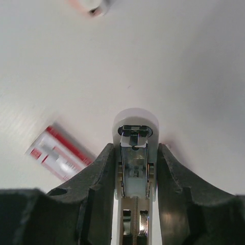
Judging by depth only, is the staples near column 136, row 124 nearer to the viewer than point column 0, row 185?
Yes

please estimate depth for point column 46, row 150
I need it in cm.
Its depth is about 23.9 centimeters.

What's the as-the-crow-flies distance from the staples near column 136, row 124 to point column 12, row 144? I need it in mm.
They're about 185 millimeters apart.

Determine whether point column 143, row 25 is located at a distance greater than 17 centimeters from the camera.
Yes

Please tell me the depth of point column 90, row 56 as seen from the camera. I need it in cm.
Somewhere near 23.4 centimeters.

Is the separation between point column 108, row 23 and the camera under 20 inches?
Yes

